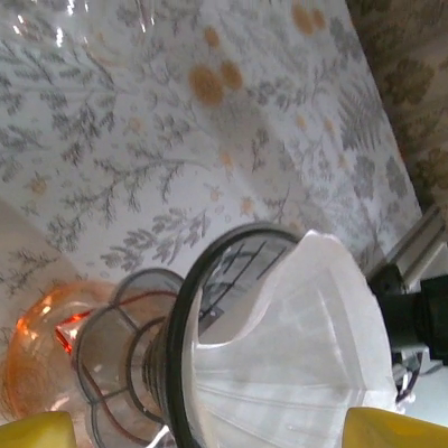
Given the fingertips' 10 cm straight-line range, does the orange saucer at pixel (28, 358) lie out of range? Yes
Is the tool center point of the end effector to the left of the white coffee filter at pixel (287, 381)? Yes
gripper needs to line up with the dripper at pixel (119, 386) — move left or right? left
